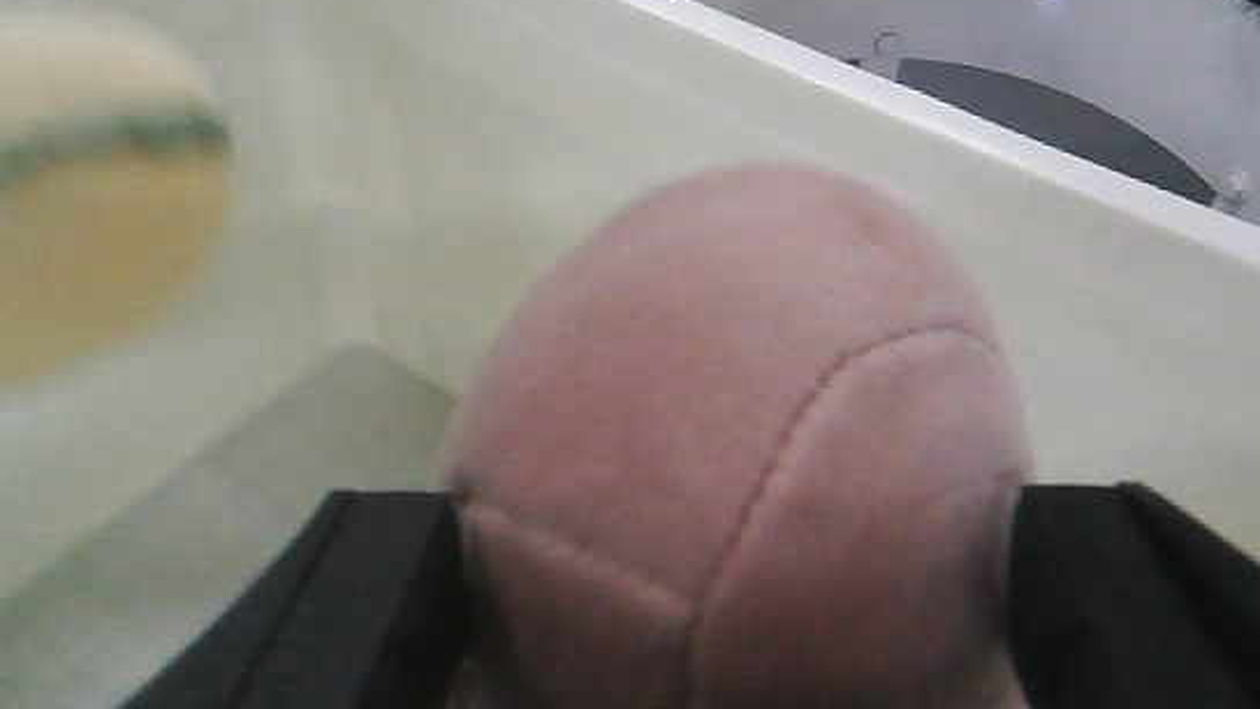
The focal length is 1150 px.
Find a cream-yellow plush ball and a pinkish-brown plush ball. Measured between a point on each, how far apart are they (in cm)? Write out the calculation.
Cream-yellow plush ball: at (93, 188), depth ≈ 26.3 cm
Pinkish-brown plush ball: at (742, 443), depth ≈ 9.9 cm
Offset in the image plane ≈ 15.1 cm
Depth offset = 26.3 - 9.9 = 16.4 cm
Straight-line distance = √(offset in the image plane² + depth offset²) = √(15.1² + 16.4²) = 22.3 cm
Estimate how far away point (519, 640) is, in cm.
10.2
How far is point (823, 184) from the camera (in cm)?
12.1
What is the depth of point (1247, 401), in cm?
26.9
